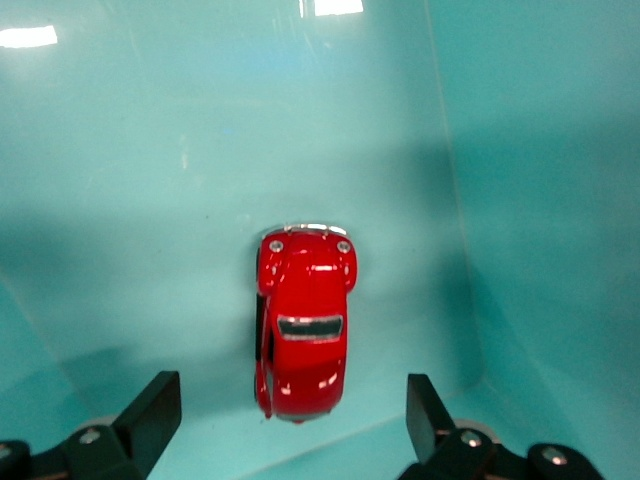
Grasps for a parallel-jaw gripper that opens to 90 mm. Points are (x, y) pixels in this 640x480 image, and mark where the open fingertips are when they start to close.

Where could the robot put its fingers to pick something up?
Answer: [[236, 325], [354, 323]]

